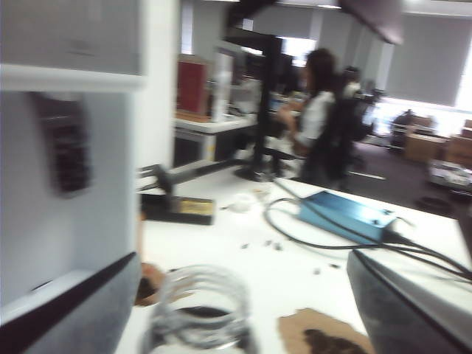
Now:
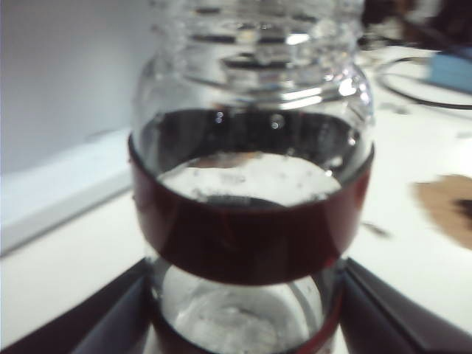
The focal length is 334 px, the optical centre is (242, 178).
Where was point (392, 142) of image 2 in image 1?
[268, 278]
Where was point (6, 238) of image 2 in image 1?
out of view
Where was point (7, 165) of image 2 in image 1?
out of view
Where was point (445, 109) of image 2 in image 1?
[307, 246]
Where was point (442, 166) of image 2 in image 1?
[299, 300]
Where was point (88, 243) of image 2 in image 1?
out of view
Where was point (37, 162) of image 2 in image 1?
out of view
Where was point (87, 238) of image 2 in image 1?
out of view
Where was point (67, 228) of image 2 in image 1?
out of view
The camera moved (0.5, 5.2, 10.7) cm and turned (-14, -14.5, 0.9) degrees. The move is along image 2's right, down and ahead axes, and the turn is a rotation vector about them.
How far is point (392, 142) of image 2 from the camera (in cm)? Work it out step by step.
Match in image 1: (268, 278)
Lens distortion: small
Without the rotation = (268, 278) rotated by (14, 14.5, -0.9) degrees = (355, 195)
Disparity in y = 195 - 142 = 53 px
Pixels from centre = 195 - 178 = 17 px
Depth = (focal length * move down - pixels from centre * move ahead) / disparity = (334 * 5.2 - 17 * 10.7) / 53 = (1736.8 - 181.9) / 53 = 1554.9 / 53 = 29.3 cm
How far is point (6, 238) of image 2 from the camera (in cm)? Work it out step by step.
Match in image 1: out of view, so can't triangulate
Estimated depth ≈ 18.7 cm
